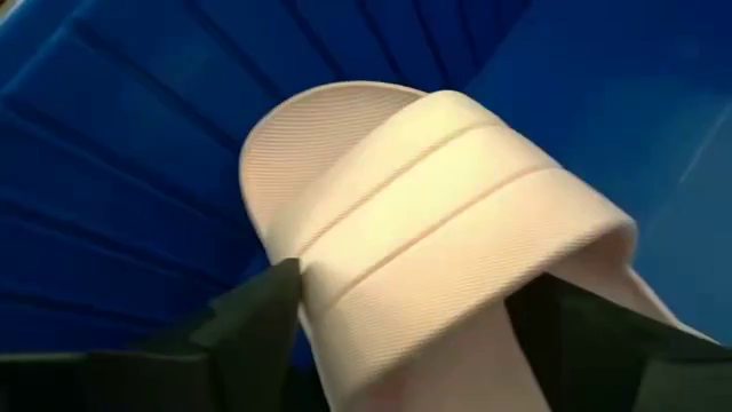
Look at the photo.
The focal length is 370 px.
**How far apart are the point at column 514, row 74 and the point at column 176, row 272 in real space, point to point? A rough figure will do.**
0.25m.

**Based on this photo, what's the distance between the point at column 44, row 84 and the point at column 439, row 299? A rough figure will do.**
0.14m.

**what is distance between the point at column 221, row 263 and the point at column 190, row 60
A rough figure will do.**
0.11m.

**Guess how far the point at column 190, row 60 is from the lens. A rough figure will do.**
0.15m.

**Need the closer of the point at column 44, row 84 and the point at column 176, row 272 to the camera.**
The point at column 44, row 84.

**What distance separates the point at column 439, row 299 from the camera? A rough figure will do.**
0.09m.

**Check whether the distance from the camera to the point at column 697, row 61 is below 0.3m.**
Yes.

